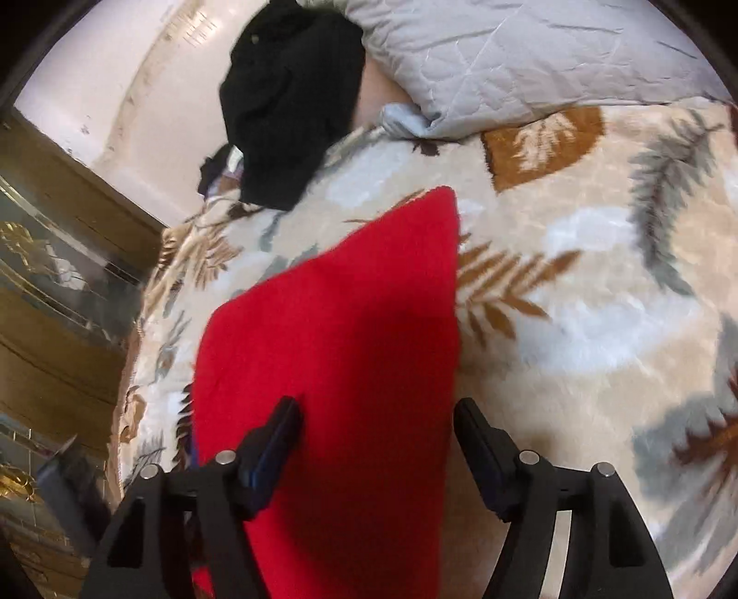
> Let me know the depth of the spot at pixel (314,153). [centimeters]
34.1 centimeters
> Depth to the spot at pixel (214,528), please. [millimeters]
46 millimeters
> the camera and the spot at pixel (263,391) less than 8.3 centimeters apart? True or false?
False
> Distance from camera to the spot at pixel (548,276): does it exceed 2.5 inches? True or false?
True
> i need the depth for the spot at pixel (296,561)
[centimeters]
9.2 centimeters
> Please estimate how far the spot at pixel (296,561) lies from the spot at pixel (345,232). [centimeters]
25.2 centimeters
